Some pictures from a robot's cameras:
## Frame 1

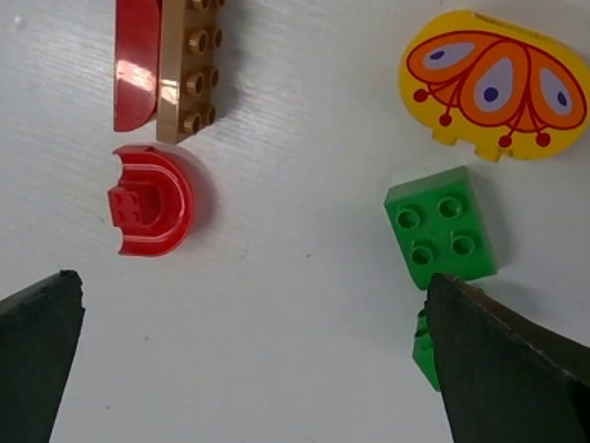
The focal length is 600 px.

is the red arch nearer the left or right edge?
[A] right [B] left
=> B
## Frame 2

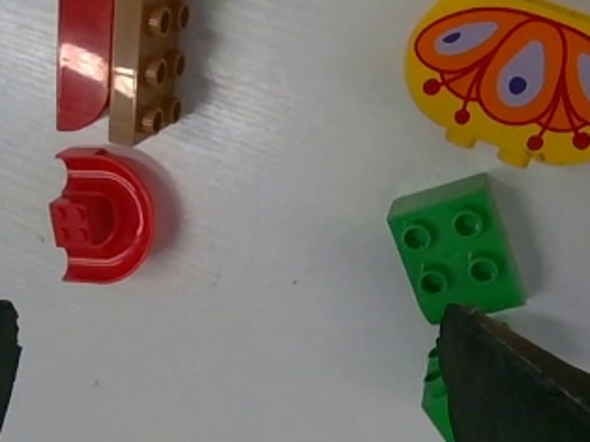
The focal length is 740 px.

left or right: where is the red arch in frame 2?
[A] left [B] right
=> A
